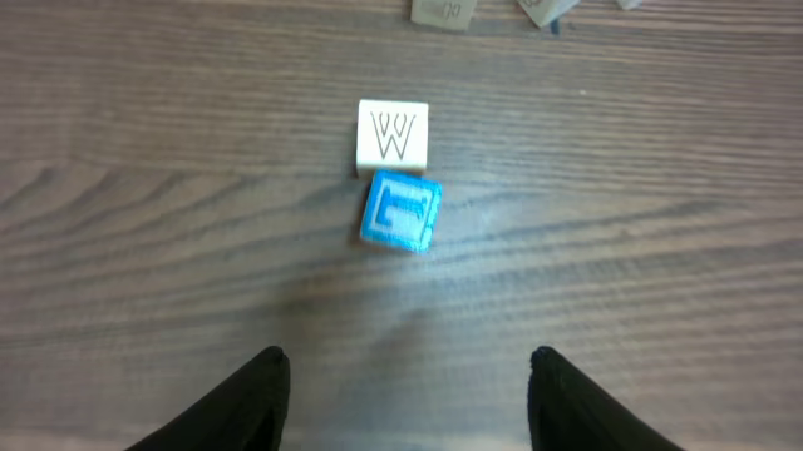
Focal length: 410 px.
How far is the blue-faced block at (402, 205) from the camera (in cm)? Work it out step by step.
Physical span ≈ 3.0 cm
Edges: (392, 246), (410, 177)
Span in pixels = √((410 − 392)² + (246 − 177)²) = 71 px
Depth = focal length × physical span ÷ span in pixels = 410 × 3.0 ÷ 71 = 17.3 cm
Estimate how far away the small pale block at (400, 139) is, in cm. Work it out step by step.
Physical span ≈ 3.0 cm
Edges: (358, 138), (427, 140)
Span in pixels = √((427 − 358)² + (140 − 138)²) = 69 px
Depth = focal length × physical span ÷ span in pixels = 410 × 3.0 ÷ 69 = 17.8 cm
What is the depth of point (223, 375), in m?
0.192
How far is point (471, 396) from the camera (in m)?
0.197
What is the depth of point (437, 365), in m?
0.198
